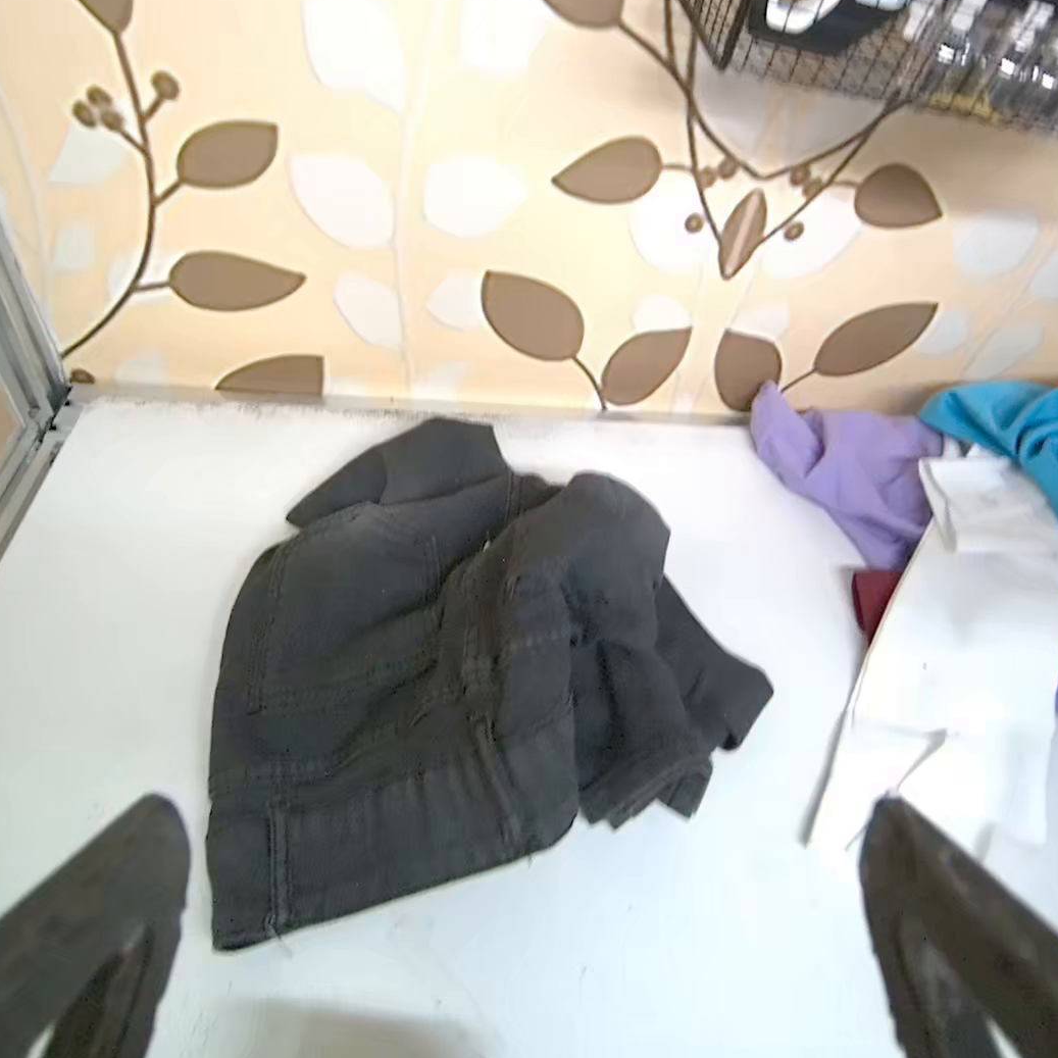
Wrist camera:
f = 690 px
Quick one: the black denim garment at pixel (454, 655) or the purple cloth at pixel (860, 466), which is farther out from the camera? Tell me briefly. Probably the purple cloth.
